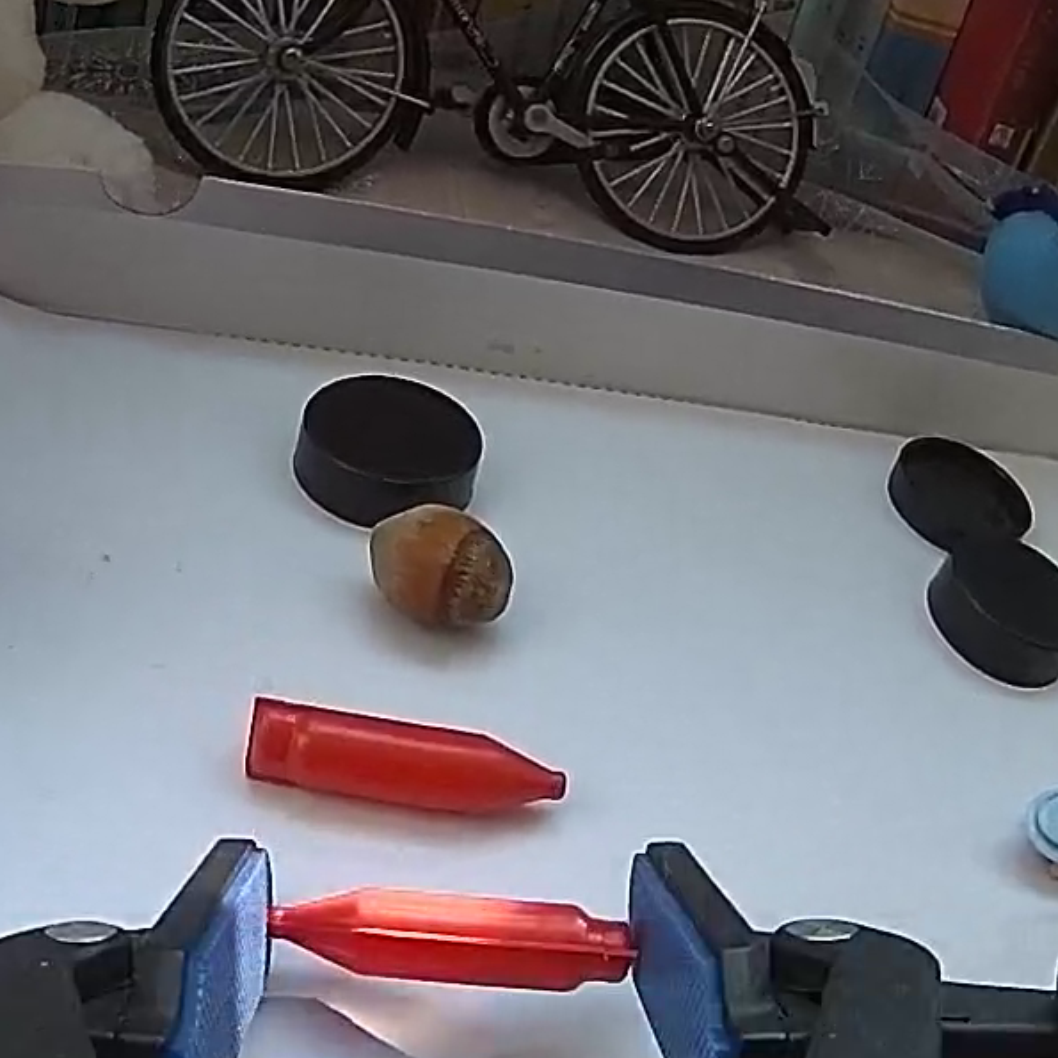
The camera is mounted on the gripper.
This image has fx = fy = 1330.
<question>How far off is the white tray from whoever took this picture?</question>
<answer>about 0.276 meters</answer>
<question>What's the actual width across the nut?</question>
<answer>about 0.022 meters</answer>
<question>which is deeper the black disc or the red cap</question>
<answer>the black disc</answer>
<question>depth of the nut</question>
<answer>about 0.210 meters</answer>
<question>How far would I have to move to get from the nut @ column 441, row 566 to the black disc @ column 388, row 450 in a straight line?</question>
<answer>about 0.034 meters</answer>
